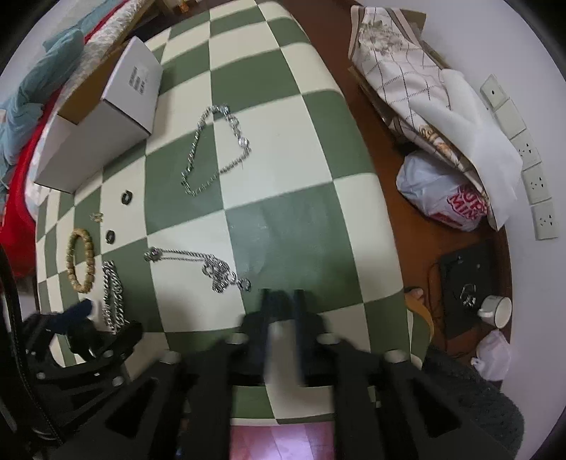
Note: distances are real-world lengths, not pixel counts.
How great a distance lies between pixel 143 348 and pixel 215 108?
8.76 inches

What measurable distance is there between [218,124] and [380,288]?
0.171 meters

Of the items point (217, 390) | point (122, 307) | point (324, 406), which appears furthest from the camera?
point (122, 307)

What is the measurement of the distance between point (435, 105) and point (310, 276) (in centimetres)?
47.7

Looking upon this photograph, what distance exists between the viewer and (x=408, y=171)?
1.597 ft

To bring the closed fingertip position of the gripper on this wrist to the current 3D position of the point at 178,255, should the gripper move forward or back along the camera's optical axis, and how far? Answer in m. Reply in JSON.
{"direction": "forward", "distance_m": 0.021}

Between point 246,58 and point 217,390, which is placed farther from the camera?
point 246,58

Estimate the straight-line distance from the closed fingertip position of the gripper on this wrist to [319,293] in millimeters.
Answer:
23

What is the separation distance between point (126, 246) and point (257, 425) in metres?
0.190

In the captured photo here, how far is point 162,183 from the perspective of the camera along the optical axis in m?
0.159

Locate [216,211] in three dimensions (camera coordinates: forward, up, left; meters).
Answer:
(0.148, 0.020, 0.045)

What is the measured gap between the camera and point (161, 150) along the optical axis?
0.538ft

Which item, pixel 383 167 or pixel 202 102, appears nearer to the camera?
pixel 202 102

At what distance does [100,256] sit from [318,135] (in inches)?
9.19

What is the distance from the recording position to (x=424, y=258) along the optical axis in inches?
20.32

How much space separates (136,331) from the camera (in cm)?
13.9

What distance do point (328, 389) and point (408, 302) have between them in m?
0.180

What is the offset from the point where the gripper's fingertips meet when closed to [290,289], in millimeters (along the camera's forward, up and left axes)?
(5, 6, -4)

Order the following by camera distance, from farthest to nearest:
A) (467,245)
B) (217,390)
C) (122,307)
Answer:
1. (467,245)
2. (122,307)
3. (217,390)

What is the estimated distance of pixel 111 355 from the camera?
0.099m

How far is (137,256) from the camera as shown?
15.8cm

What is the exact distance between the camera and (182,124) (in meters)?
0.163

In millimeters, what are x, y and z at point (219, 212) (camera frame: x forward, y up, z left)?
(147, 20, 44)

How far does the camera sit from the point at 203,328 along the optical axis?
142mm

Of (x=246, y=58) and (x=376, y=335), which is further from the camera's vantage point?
(x=246, y=58)

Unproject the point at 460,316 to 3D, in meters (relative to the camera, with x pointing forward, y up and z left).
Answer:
(0.464, -0.231, -0.543)

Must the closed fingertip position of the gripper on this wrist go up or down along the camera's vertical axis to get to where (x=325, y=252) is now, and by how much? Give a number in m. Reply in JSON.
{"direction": "up", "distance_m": 0.029}
